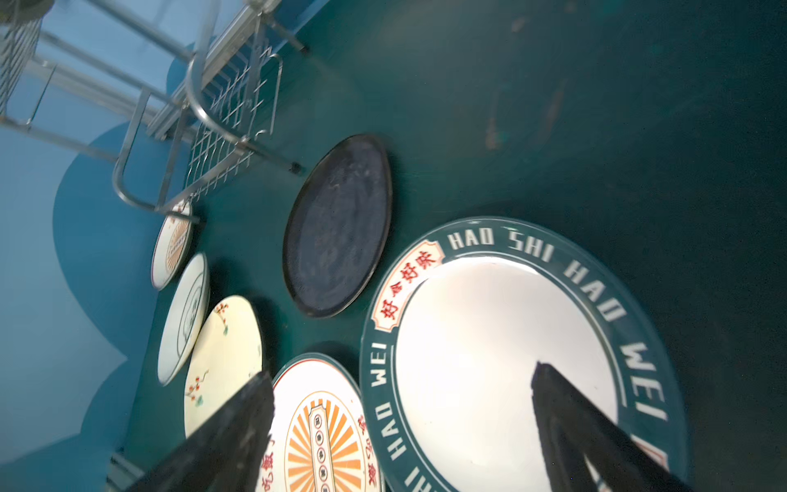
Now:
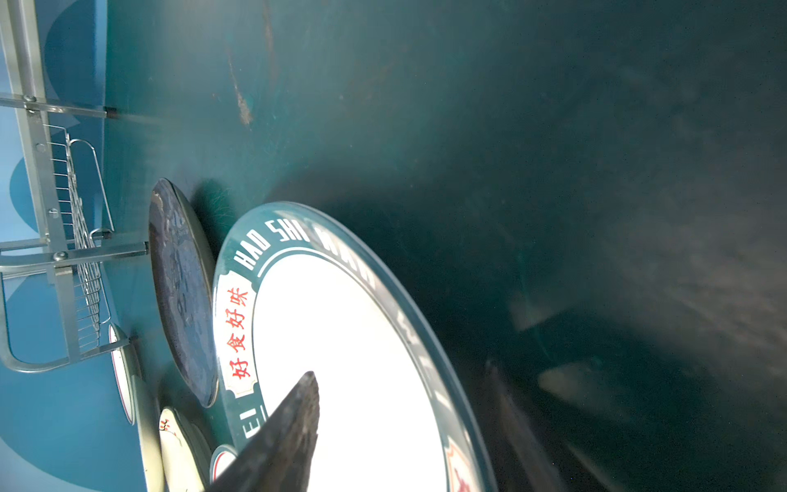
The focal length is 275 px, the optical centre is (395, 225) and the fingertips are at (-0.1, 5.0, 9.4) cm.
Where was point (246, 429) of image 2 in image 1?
[373, 355]
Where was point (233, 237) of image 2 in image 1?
[465, 224]
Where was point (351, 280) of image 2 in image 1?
[573, 305]
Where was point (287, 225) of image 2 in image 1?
[534, 243]
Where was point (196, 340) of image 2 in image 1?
[321, 263]
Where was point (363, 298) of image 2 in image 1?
[579, 322]
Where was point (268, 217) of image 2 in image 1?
[518, 230]
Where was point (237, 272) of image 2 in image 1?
[440, 245]
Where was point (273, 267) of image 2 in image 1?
[478, 257]
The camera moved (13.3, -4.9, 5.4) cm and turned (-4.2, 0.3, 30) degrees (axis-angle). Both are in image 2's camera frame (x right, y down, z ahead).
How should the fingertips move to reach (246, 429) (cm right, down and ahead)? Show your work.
In image 1: (373, 355)
Lens distortion: small
Without the rotation = (373, 355) rotated by (4.2, -0.3, -30) degrees = (433, 326)
Shift in x = 433 − 246 = 187 px
Pixels from centre = 433 − 395 = 38 px
Depth = (focal length × move right − pixels from centre × move ahead) / shift = (275 × 13.3 − 38 × 5.4) / 187 = (3657.5 − 205.2) / 187 = 3452.3 / 187 = 18.5 cm
Right of the camera ≈ -10.0 cm
Down from the camera ≈ 12.9 cm
Offset = (right, down, depth) − fingertips = (-10.0, 12.9, 18.5) − (-0.1, 5.0, 9.4) = (-9.9, 7.9, 9.1) cm
Is that point where the fingertips would close? no
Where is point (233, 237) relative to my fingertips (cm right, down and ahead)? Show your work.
In image 1: (465, 224)
Lens distortion: small
Without the rotation = (465, 224) rotated by (4.2, -0.3, -30) degrees = (449, 170)
Shift in x = 449 − 233 = 216 px
Pixels from centre = 449 − 395 = 54 px
Depth = (focal length × move right − pixels from centre × move ahead) / shift = (275 × 13.3 − 54 × 5.4) / 216 = (3657.5 − 291.6) / 216 = 3365.9 / 216 = 15.6 cm
Right of the camera = (x − centre x) × depth / focal length = (233 − 395) × 15.6 / 275 = -9.2 cm
Down from the camera = (y − centre y) × depth / focal length = (237 − 225) × 15.6 / 275 = 0.7 cm
Offset = (right, down, depth) − fingertips = (-9.2, 0.7, 15.6) − (-0.1, 5.0, 9.4) = (-9.1, -4.3, 6.2) cm
Is that point where the fingertips would close? no
